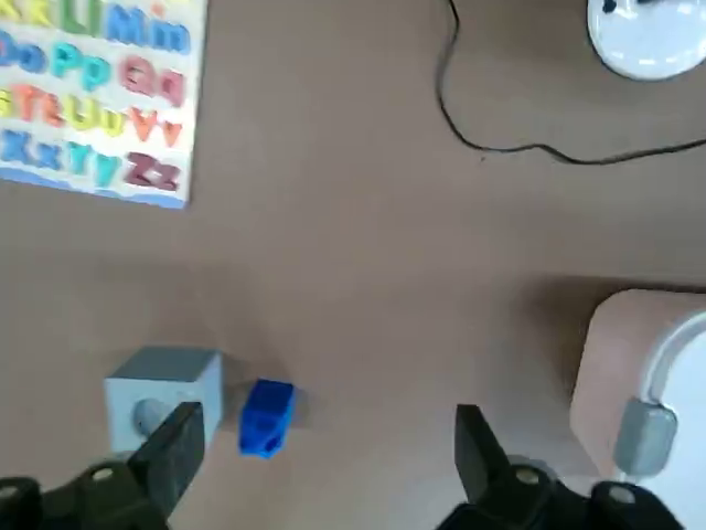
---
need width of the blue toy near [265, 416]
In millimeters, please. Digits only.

55

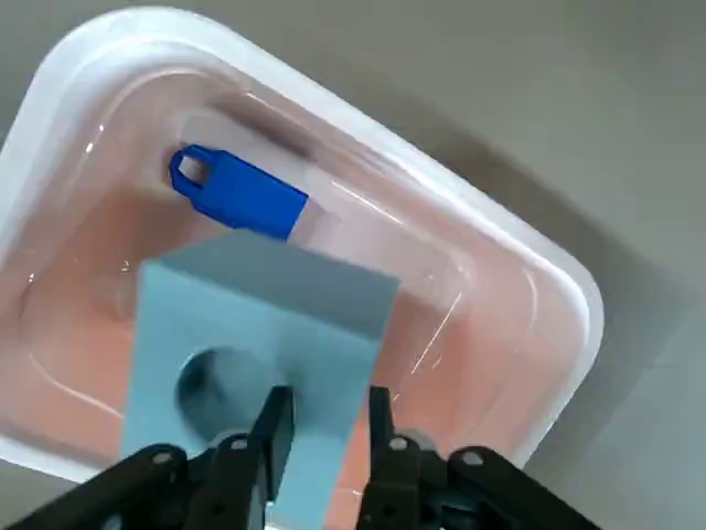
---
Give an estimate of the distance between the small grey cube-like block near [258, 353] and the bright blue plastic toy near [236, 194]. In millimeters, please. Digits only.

193

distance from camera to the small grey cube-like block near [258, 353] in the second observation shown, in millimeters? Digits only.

149

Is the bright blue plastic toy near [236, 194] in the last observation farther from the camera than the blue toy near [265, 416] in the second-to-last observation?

No

